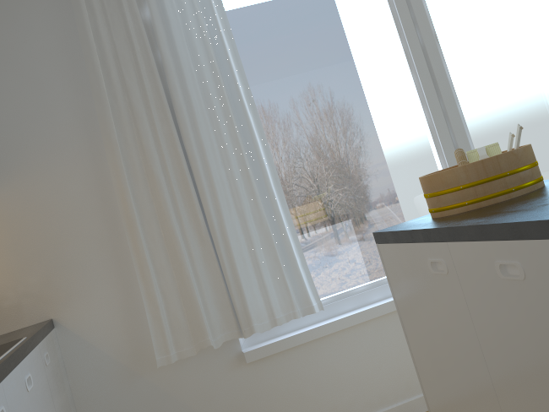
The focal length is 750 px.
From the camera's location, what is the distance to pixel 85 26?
3406 mm

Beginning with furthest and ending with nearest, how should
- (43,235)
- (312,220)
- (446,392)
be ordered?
(312,220), (43,235), (446,392)

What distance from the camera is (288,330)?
12.0 feet

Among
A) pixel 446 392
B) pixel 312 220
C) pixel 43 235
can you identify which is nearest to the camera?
pixel 446 392

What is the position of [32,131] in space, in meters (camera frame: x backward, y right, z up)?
(-3.41, -1.10, 0.34)

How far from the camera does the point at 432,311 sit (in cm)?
229

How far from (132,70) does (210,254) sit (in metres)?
0.93

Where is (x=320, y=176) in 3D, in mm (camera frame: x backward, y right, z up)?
(-3750, 231, 151)

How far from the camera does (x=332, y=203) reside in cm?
375

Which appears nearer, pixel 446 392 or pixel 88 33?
pixel 446 392

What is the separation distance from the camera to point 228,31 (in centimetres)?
359

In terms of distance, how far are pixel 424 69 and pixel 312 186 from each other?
862 mm

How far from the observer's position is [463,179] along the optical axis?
7.46 ft

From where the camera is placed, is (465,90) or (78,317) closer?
(78,317)

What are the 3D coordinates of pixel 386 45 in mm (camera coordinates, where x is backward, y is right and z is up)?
(-3857, 589, 843)

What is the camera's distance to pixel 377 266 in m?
3.78

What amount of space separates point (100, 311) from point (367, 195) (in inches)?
55.0

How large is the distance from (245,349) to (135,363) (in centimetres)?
50

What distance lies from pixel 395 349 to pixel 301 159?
3.33ft

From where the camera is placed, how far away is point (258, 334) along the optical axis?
142 inches

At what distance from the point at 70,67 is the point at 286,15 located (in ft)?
3.65

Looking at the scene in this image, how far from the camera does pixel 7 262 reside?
3.37 meters
